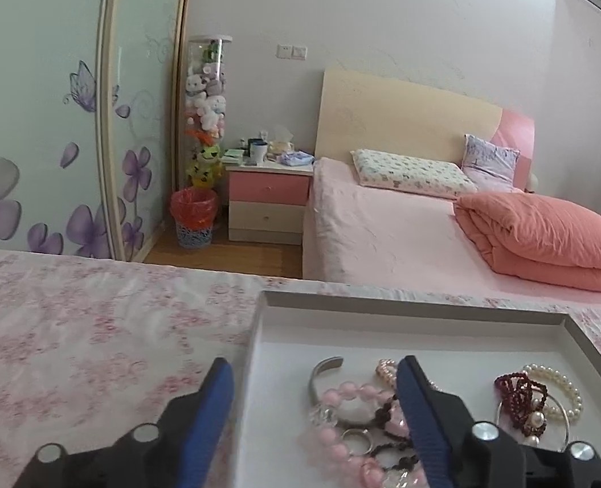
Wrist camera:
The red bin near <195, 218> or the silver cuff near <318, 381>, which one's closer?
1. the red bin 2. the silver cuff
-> 2.
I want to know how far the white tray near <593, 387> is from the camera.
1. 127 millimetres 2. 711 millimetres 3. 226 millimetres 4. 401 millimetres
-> 3.
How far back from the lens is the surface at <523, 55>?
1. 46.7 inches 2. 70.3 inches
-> 2.
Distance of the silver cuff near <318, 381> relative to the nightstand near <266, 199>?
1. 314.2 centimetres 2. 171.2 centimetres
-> 2.
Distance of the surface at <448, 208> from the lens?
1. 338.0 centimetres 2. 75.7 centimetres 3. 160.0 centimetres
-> 3.
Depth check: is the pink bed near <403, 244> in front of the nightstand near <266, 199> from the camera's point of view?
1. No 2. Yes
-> 2.
